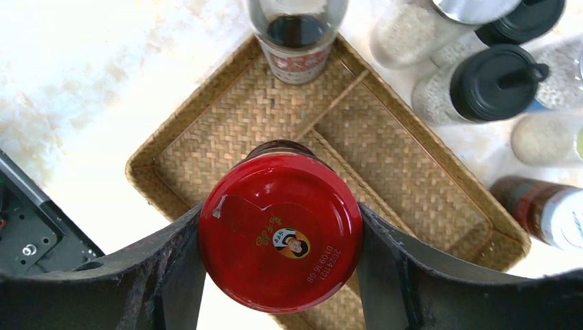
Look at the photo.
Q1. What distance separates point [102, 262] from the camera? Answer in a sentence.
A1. It's about 7.6 centimetres away.

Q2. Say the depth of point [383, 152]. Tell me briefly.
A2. Depth: 35.4 centimetres.

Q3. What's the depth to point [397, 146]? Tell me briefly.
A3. Estimated at 35.3 centimetres.

